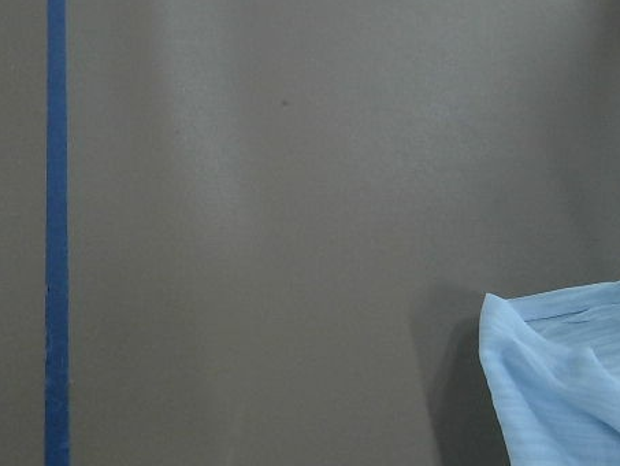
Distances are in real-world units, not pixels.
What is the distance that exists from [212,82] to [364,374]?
0.592 feet

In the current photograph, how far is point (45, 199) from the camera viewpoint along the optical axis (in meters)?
0.321

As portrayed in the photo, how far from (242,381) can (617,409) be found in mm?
170

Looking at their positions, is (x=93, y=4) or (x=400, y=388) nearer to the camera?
(x=400, y=388)

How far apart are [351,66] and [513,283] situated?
155mm

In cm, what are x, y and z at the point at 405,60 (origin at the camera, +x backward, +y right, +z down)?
(-38.0, 5.7, -10.2)

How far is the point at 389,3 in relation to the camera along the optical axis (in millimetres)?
397

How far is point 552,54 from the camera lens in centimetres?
39.4

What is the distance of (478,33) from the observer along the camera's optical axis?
39.5 centimetres

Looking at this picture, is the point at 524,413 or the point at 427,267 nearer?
the point at 524,413

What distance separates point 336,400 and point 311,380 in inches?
0.59

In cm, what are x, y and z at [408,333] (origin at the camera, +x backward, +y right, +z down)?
(-31.1, 4.9, 5.0)

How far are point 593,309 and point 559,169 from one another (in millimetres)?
83

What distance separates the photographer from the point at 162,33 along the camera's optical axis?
370 mm

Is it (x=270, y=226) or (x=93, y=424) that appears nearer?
(x=93, y=424)

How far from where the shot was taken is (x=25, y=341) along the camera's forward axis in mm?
292

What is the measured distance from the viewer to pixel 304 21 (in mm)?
384

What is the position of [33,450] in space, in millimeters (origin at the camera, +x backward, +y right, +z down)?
(-273, -119, 93)

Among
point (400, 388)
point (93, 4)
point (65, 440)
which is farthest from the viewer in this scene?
point (93, 4)

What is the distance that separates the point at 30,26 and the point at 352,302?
235 mm

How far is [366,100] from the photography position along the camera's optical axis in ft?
1.200

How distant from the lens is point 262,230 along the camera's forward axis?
326mm

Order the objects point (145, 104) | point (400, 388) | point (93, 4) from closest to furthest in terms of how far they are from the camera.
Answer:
point (400, 388) < point (145, 104) < point (93, 4)
